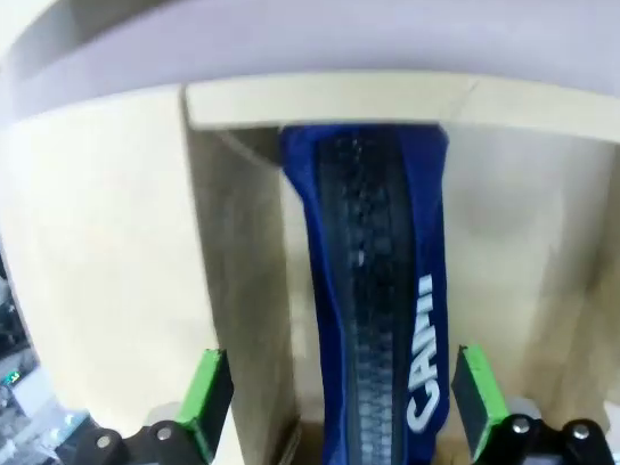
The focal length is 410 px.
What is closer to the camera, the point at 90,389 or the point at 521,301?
the point at 521,301

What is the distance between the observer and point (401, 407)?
0.501 feet

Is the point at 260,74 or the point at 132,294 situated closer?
the point at 132,294

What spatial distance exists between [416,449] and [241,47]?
0.228m

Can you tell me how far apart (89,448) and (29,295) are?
214 mm

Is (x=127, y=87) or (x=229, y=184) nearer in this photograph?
(x=229, y=184)

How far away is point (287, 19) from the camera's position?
197mm

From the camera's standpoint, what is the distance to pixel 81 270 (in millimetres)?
201

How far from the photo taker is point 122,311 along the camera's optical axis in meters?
0.195

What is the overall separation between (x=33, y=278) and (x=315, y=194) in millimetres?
218

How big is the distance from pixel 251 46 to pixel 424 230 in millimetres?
143

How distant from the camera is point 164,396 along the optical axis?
0.207 metres

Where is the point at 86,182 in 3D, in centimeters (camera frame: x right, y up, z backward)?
(-10.7, 2.5, -17.5)

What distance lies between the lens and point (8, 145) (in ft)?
0.668

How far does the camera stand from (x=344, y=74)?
0.116 metres

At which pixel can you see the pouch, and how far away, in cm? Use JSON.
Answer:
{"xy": [373, 312], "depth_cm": 14.0}

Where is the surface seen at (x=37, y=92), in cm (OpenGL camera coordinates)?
(-21.7, 11.3, -26.2)

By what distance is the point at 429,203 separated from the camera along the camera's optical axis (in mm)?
139
